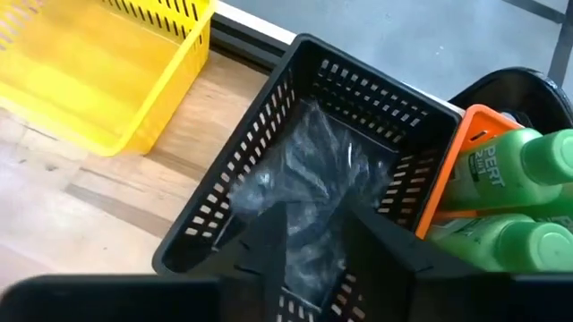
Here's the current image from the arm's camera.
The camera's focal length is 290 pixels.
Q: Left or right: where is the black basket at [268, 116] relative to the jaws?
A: Left.
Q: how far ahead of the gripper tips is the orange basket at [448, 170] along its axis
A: 1.9 inches.
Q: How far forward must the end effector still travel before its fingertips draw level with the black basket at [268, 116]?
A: 3.1 inches.
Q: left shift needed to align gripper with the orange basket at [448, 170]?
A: No.
